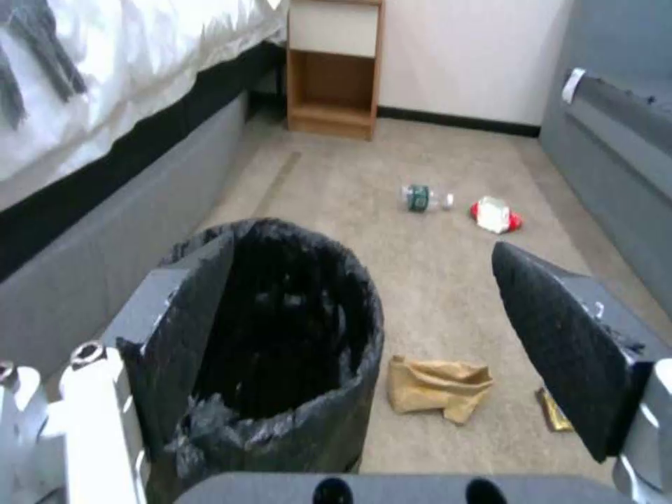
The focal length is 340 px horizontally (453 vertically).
Taking depth into account, what's the distance between point (474, 257) and point (239, 451) in cm? Number only. -> 84.0
Is point (437, 22) at less than 70 cm from the camera? -> no
Estimate the camera's range to point (70, 229). (Unit: cm) Number only. -> 57.1
I'd like to know how much farther point (474, 257) is than point (27, 342) from where the camera is. (Unit: cm) Number only. -> 43.3
Please compute the straight-line distance between point (27, 342) and point (70, 229). (Unit: cm) Number only. -> 14.4
Which is closer: point (239, 451), point (124, 216)? -> point (239, 451)
Please give distance of point (124, 216) from point (111, 77). (Unit: cm) Number only. -> 20.0
Tell me the distance from the camera to point (111, 77). (Unit: cm) Number only. -> 57.5
